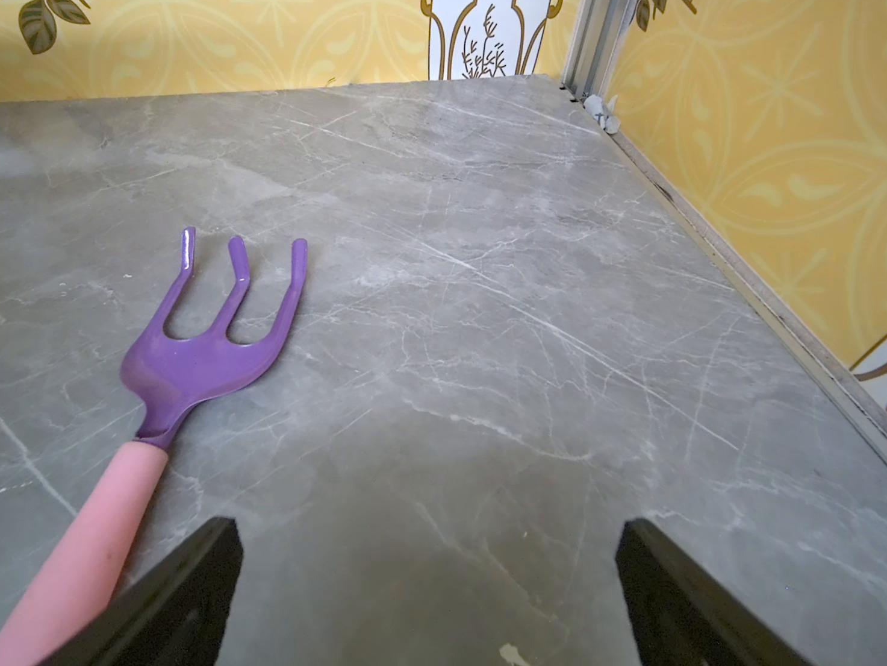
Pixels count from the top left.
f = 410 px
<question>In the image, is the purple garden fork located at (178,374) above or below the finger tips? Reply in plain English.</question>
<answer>The purple garden fork located at (178,374) appears above the finger tips in the image.</answer>
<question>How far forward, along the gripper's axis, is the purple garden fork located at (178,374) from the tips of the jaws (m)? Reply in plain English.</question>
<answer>The purple garden fork located at (178,374): 0.090 meters.</answer>
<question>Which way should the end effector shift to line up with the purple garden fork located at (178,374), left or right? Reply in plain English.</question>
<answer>Left, no doubt.</answer>
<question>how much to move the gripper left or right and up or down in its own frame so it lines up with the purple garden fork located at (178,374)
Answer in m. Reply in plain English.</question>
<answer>It's 0.112 meters to the left and 0.020 meters down.</answer>
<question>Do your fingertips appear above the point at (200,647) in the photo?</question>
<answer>Yes.</answer>
